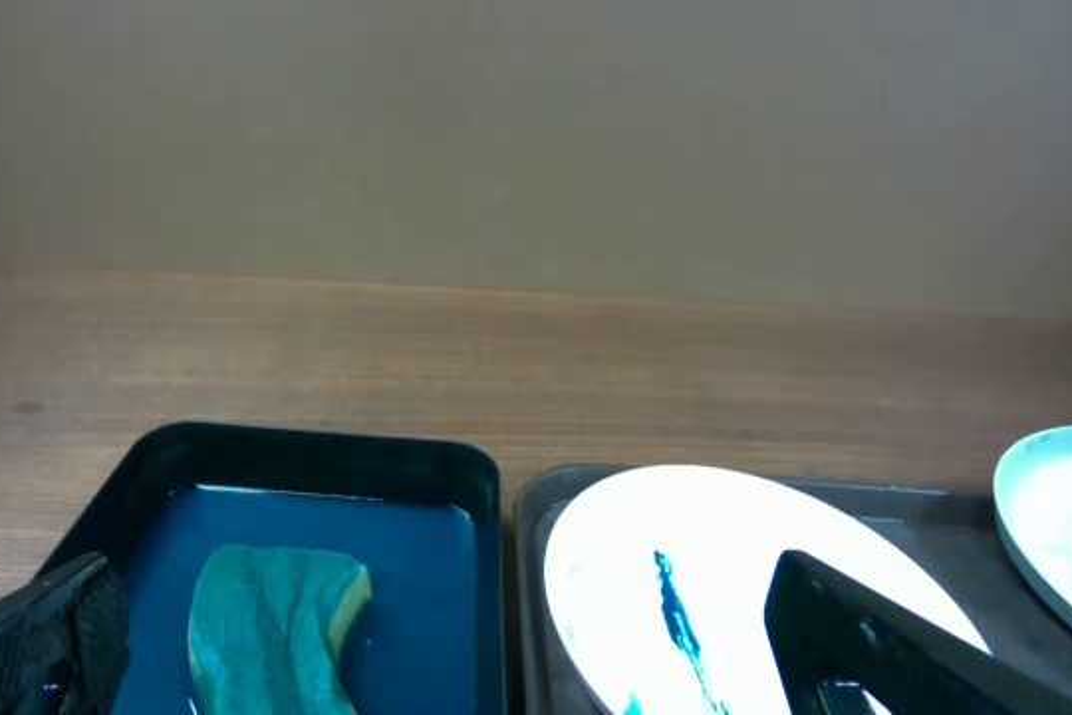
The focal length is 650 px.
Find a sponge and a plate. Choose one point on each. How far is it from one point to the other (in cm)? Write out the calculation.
Sponge: at (280, 596), depth ≈ 26.0 cm
Plate: at (670, 539), depth ≈ 33.9 cm
Offset across the image ≈ 18.5 cm
Depth offset = 33.9 − 26.0 = 7.9 cm
Total distance = √(offset across the image² + depth offset²) = √(18.5² + 7.9²) = 20.1 cm
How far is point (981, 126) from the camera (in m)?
0.545
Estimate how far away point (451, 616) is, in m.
0.293
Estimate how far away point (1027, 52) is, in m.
0.516
